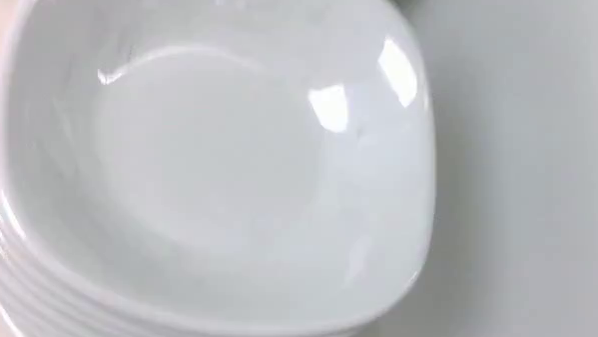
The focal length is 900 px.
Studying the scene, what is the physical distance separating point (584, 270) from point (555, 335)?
0.076ft

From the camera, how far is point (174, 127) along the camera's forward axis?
0.26m

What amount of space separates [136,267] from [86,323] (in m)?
0.02

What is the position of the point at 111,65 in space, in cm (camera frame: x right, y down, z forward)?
(-5.4, -3.0, 26.3)

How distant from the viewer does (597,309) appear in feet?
0.86

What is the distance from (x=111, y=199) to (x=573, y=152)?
0.14m

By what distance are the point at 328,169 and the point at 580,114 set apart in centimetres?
8.3

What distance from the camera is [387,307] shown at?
9.17 inches

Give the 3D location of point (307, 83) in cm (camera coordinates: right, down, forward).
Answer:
(0.3, -2.6, 27.9)

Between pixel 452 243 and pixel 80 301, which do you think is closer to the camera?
pixel 80 301

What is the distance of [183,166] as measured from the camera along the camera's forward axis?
25.8 cm

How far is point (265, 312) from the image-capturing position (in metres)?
0.23

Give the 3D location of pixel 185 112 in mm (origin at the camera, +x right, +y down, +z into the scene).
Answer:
(-33, -16, 267)

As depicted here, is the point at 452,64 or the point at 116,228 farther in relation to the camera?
the point at 452,64

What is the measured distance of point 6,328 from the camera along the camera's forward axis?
31.7 cm

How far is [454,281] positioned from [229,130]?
11.1 centimetres

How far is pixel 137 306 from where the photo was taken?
21.4cm

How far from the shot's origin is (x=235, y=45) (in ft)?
0.92

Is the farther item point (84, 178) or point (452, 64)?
point (452, 64)

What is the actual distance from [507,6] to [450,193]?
72 millimetres

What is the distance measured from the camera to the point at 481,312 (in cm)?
31.1
